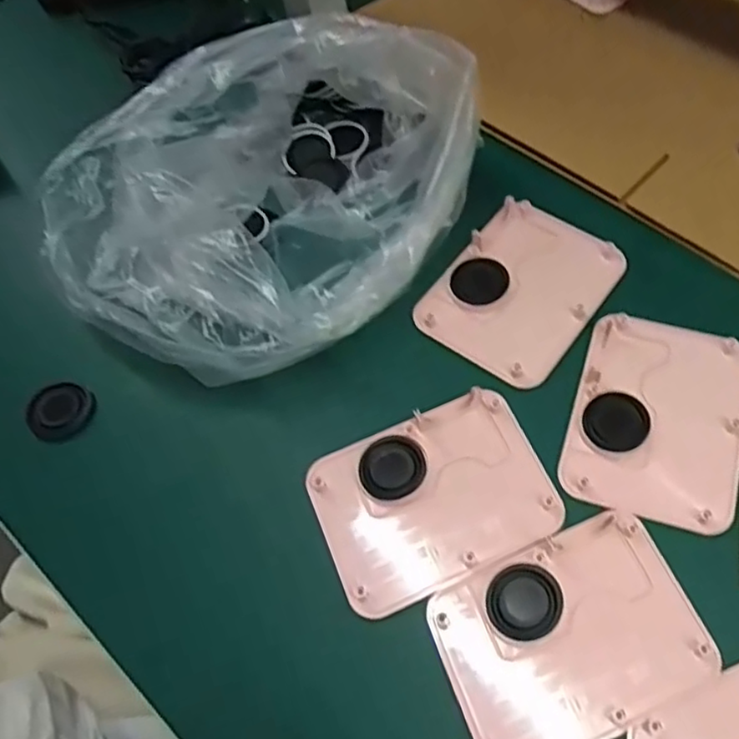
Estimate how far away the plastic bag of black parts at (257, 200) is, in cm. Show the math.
Endpoints: (40, 195), (467, 195)
True size ≈ 27.0 cm
Apparent size = 467 - 40 = 427 px
Focal length ≈ 670 px
Distance from the camera = focal length × true size / apparent size = 670 × 27.0 / 427 = 42.4 cm
